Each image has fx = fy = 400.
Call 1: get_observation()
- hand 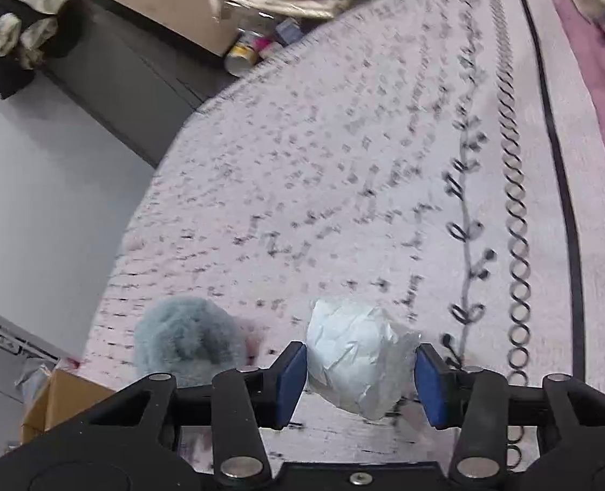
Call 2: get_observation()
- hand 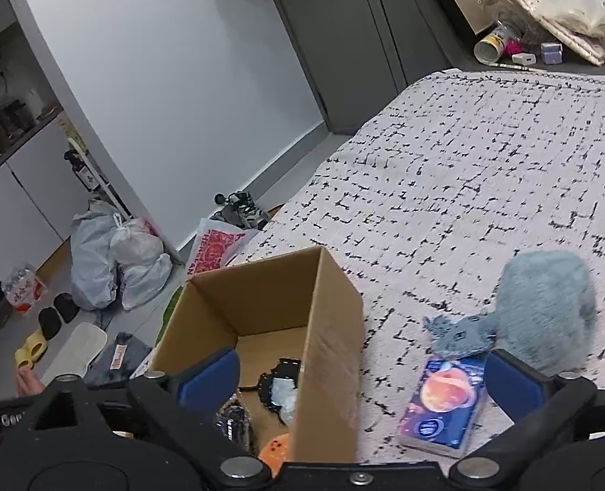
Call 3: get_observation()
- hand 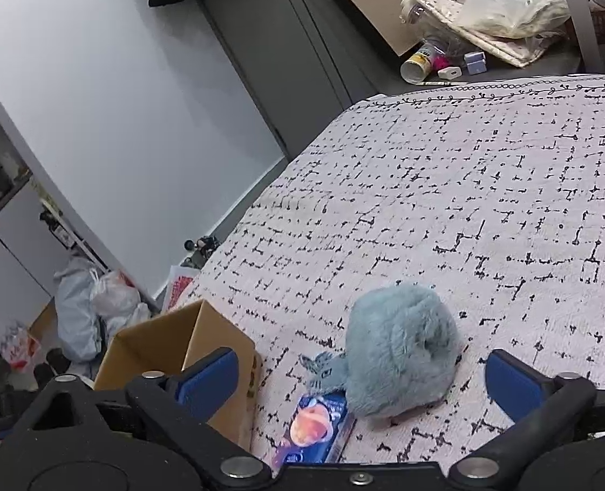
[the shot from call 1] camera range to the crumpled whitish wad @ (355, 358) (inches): 5
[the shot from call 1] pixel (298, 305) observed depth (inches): 10
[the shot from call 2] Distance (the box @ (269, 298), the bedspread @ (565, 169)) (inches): 14
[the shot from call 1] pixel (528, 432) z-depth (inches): 5
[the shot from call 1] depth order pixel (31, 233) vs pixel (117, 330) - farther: pixel (31, 233)
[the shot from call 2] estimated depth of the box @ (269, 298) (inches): 15
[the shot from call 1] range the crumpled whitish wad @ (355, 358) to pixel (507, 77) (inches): 9
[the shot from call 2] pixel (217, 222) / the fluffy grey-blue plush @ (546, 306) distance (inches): 49
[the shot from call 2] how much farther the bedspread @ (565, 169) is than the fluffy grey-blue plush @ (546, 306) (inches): 7
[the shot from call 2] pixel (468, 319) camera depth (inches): 12
